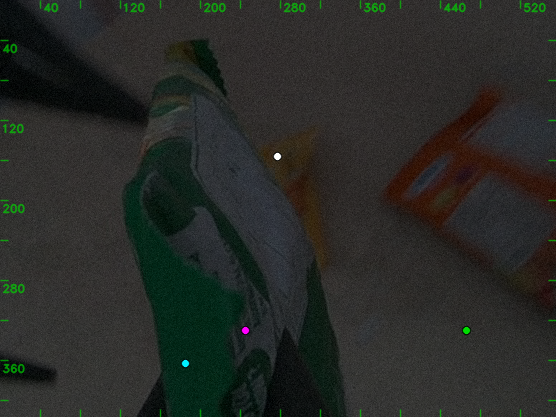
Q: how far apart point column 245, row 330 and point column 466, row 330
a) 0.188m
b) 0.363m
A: b
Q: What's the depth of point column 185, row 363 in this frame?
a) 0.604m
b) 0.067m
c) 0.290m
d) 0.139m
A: b
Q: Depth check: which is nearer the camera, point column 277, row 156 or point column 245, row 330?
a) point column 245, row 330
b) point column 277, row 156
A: a
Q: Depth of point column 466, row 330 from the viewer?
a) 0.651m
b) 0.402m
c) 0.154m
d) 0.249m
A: b
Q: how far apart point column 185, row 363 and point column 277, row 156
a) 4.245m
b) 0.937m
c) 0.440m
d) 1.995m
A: c
